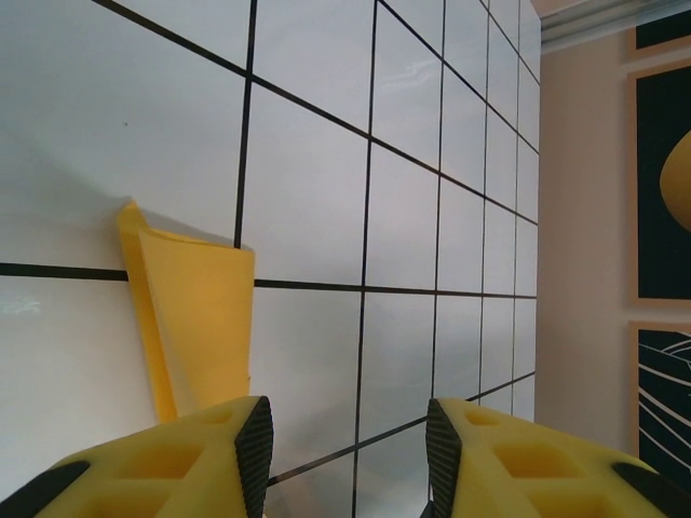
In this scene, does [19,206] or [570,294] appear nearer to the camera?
[19,206]

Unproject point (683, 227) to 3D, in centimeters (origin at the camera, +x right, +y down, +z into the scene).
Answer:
(43.1, -4.4, 53.5)

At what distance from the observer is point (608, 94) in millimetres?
597

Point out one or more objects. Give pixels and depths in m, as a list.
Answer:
- paper (199,324): 0.182 m

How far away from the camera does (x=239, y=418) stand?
7.9 centimetres

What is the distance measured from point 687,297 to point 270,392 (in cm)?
56.0

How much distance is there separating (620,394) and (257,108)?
0.589 metres

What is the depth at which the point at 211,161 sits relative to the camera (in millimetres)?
191

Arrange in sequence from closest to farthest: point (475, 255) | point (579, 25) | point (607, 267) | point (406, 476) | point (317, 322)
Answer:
point (317, 322) < point (406, 476) < point (475, 255) < point (607, 267) < point (579, 25)

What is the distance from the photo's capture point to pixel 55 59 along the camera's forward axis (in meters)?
0.144

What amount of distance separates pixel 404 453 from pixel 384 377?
0.066m

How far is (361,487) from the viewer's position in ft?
0.899

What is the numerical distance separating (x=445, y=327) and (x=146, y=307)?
0.263 m

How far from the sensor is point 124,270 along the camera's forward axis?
16.1 cm

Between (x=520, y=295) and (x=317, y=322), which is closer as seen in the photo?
(x=317, y=322)

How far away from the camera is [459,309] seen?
1.278ft

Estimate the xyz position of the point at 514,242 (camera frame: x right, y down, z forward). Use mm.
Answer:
(204, -23, 509)

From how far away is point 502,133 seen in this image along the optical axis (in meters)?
0.482
